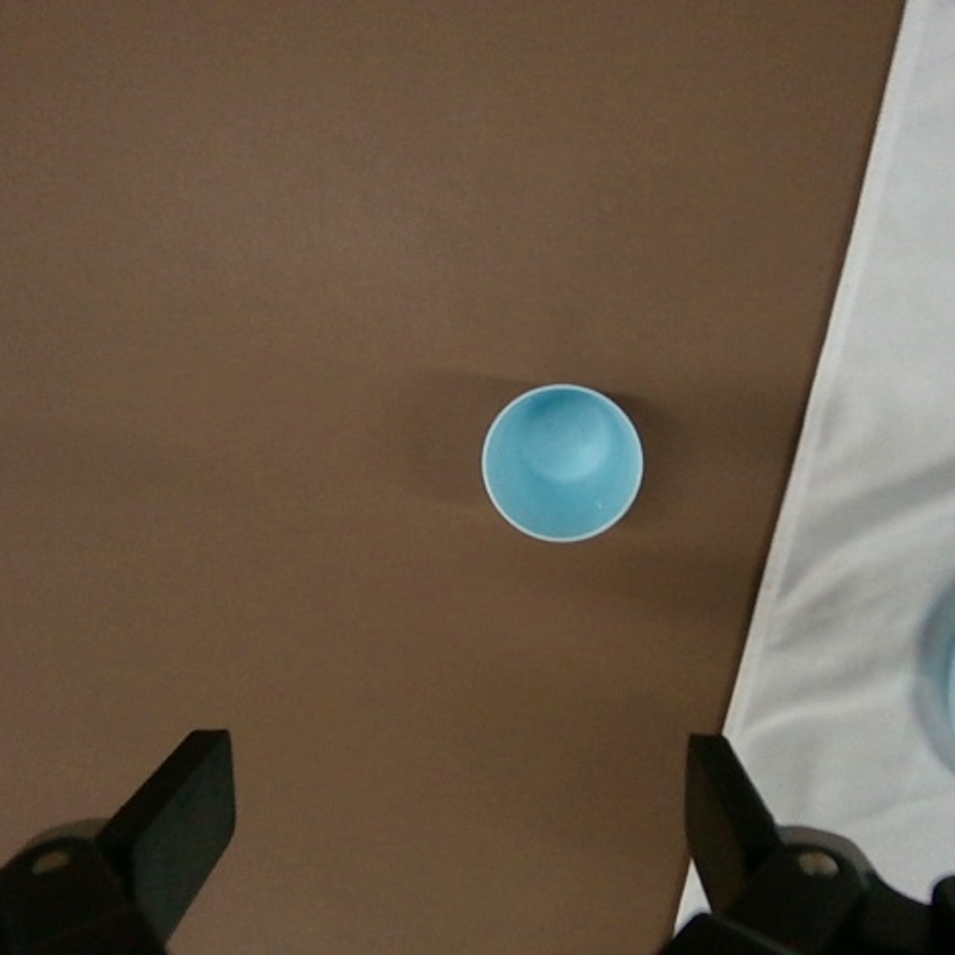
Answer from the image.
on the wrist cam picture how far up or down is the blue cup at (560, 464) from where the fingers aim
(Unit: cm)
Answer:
up by 5.0
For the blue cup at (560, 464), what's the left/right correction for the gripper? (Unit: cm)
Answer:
right by 4.0
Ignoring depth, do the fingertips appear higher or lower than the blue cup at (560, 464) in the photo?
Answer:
lower
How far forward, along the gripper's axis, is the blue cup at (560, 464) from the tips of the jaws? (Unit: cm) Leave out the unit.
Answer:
28.1
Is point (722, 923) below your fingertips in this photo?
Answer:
yes
